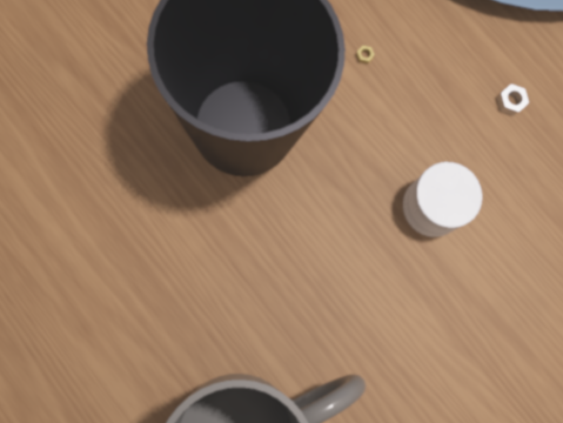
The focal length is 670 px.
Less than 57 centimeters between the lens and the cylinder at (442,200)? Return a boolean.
true
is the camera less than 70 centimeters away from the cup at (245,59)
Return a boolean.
true
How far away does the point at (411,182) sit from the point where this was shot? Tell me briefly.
Around 41.8 centimeters.
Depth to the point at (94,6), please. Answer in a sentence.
Its depth is about 42.7 centimeters.
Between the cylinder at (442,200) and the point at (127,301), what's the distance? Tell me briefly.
approx 19.0 centimeters
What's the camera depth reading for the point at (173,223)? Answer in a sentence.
Its depth is about 40.3 centimeters.
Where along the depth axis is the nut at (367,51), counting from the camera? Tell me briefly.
Somewhere near 43.2 centimeters.
